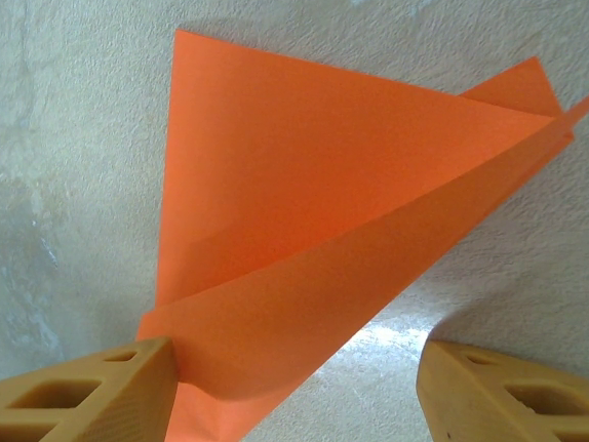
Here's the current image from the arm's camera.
1. How far does the spot at pixel [228, 127] lie from the point of view of this shot in cm?
about 9.1 cm
2. Need the closer of the spot at pixel [379, 385] and the spot at pixel [121, 431] to the camera.
the spot at pixel [121, 431]
3. From where the camera stands, is the spot at pixel [14, 439] or the spot at pixel [129, 138] closer?
the spot at pixel [14, 439]
4. The spot at pixel [135, 417]: more than 13 cm from the lens or not? (Y/N)
N
5. What's the z-distance of the spot at pixel [511, 251] from the camera in cm?
about 7.6 cm
6. how far apart the spot at pixel [511, 251] and the spot at pixel [379, 385]
Report lengths in cm.
about 4.7 cm
